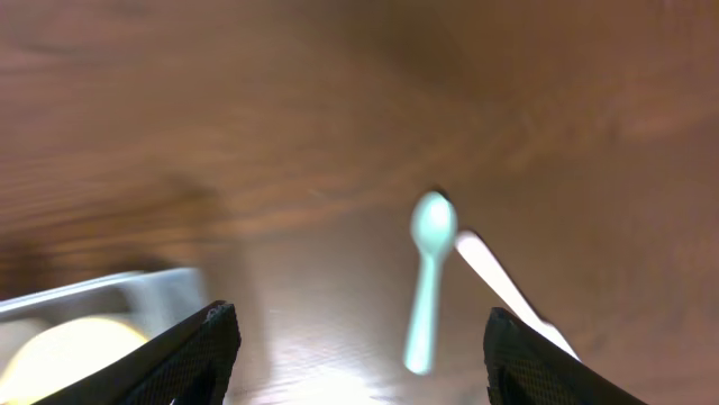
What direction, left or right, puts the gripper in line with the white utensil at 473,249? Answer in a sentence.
Relative to the gripper, the white utensil at 473,249 is on the right.
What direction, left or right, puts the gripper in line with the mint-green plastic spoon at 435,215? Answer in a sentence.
Relative to the gripper, the mint-green plastic spoon at 435,215 is on the right.
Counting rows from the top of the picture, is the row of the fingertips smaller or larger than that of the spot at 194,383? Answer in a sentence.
The row number is smaller for the fingertips.
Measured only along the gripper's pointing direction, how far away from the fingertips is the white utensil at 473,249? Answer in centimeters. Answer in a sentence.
For the fingertips to be even with the white utensil at 473,249, the arm must advance 20.3 centimeters.
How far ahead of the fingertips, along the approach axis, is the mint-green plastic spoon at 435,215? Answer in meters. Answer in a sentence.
Moving straight along its axis, the tool tip reaches the level of the mint-green plastic spoon at 435,215 after 0.217 meters.
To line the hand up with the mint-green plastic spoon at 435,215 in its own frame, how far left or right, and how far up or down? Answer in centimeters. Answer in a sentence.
To line the gripper up with the mint-green plastic spoon at 435,215 in its own frame, it should move 6.8 centimeters to the right and 7.4 centimeters down.
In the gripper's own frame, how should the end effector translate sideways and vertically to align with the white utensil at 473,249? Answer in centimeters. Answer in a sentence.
The sideways and vertical offset from the gripper's axis to the white utensil at 473,249 is 10.2 centimeters to the right and 10.0 centimeters down.
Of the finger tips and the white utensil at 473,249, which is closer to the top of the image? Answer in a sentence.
The white utensil at 473,249 is nearer the top of the image than the finger tips.
